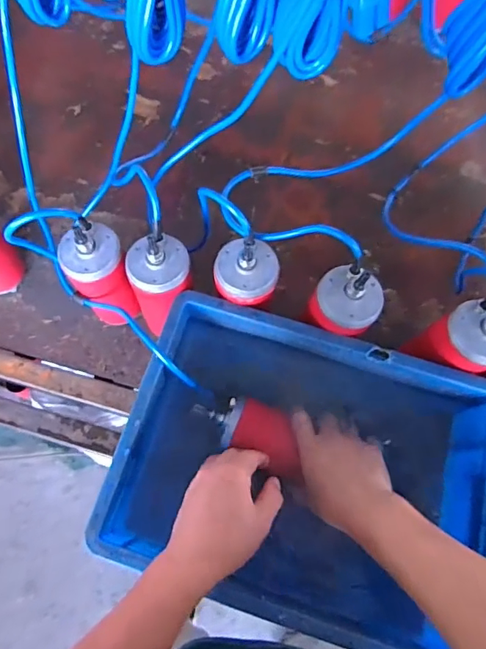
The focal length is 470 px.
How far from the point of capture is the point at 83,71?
814mm

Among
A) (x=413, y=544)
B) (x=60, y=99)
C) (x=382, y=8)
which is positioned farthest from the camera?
(x=60, y=99)

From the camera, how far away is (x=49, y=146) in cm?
78.3

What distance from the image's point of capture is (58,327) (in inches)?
27.14

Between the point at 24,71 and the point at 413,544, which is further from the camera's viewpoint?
the point at 24,71

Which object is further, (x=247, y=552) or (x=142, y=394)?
(x=142, y=394)

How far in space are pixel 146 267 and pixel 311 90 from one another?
0.528m

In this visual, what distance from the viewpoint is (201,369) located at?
63.5 cm

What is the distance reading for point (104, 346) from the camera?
676mm

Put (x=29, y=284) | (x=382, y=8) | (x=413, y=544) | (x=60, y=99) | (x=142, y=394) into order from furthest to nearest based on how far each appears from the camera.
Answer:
1. (x=60, y=99)
2. (x=29, y=284)
3. (x=142, y=394)
4. (x=413, y=544)
5. (x=382, y=8)

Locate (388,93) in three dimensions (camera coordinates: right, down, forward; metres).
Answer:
(0.256, -0.409, 0.829)

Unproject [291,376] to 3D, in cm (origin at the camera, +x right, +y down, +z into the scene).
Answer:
(6.4, 7.0, 63.3)

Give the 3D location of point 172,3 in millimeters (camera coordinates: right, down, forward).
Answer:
(-66, -301, 429)

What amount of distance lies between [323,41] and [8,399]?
0.586m

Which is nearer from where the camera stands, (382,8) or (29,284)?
(382,8)

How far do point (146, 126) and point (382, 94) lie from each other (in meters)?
0.422

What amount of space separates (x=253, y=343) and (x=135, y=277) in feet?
0.616

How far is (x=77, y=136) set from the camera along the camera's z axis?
808 mm

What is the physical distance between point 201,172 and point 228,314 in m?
0.349

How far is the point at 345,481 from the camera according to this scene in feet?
1.605

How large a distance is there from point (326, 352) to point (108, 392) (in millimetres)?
311

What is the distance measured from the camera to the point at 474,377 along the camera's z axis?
1.770 feet

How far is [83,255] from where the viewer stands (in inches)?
21.22
